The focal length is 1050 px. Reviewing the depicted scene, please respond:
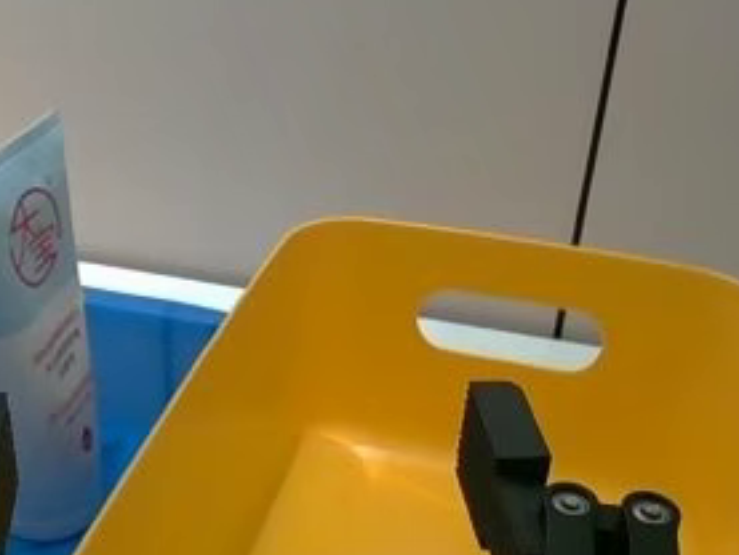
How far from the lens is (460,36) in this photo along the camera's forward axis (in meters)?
0.555

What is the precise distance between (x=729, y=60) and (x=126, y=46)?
0.315m

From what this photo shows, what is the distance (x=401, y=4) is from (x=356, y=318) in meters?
0.171

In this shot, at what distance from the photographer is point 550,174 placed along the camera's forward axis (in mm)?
586

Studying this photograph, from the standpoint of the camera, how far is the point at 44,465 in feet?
1.359

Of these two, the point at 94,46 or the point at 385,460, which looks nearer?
the point at 385,460

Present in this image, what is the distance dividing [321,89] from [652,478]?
26.4cm

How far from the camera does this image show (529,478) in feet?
0.562

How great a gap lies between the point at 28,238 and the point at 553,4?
293mm

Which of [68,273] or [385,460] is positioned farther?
[385,460]

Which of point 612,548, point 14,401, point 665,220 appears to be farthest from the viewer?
point 665,220

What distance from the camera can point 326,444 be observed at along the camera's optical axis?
0.519m

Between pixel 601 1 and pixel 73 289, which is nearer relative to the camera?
pixel 73 289

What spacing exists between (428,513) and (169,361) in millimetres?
139

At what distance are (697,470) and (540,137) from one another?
0.649 feet

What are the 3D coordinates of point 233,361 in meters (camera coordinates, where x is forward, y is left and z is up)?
(0.398, 0.052, -0.032)

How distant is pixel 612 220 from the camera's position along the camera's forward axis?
593 millimetres

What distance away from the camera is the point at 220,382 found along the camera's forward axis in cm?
38.4

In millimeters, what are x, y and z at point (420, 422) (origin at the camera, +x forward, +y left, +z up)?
(515, -23, -70)

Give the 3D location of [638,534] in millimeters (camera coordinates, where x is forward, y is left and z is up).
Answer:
(159, -38, -37)

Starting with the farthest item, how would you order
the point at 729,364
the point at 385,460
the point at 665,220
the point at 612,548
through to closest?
1. the point at 665,220
2. the point at 385,460
3. the point at 729,364
4. the point at 612,548

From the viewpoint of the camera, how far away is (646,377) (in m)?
0.471

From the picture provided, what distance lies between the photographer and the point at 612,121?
564 mm
